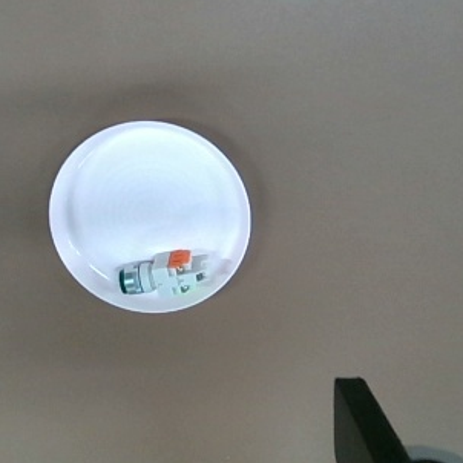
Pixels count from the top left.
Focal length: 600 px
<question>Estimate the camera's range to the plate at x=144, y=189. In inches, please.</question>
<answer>21.5</answer>
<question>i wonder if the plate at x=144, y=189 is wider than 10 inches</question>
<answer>no</answer>
